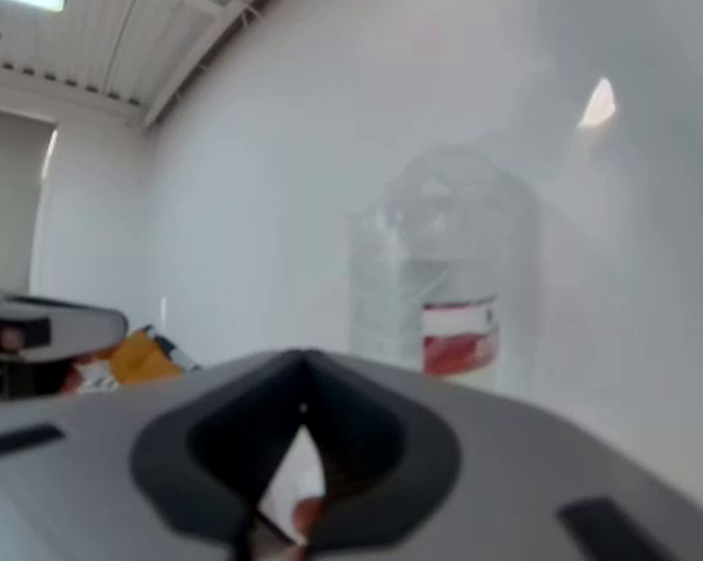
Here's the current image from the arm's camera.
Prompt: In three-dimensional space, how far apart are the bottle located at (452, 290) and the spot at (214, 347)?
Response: The distance is about 1.209m.

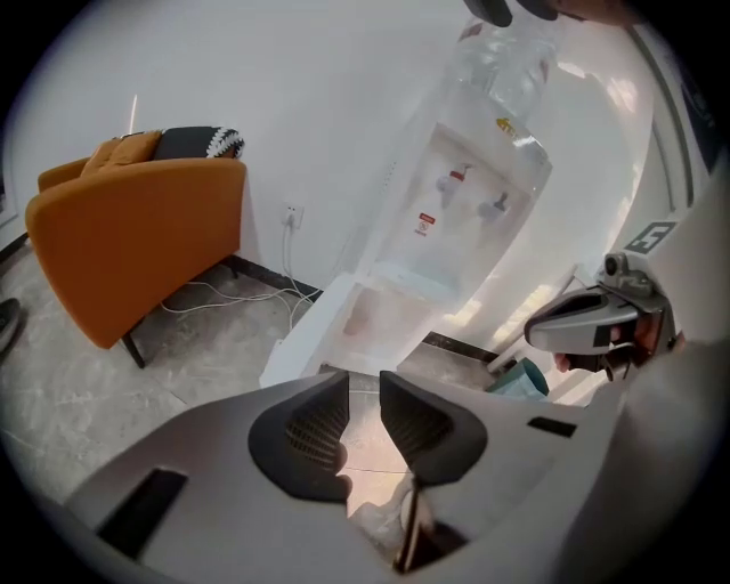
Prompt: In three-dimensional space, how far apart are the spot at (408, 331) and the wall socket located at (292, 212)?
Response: The distance is about 0.610m.

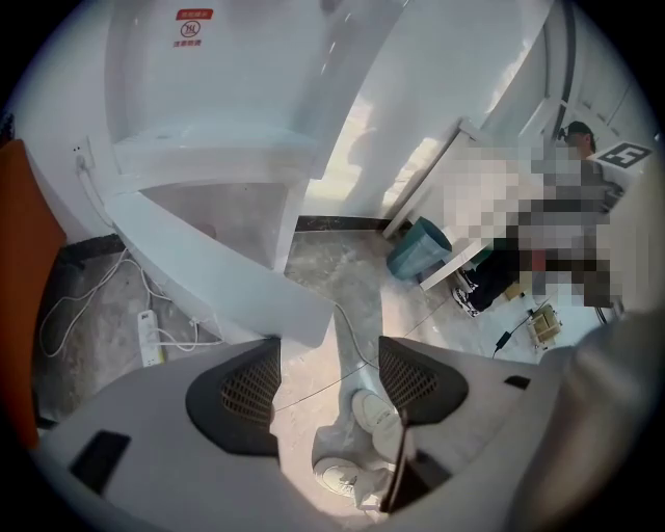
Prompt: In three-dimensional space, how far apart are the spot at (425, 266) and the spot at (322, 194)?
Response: The distance is about 0.579m.

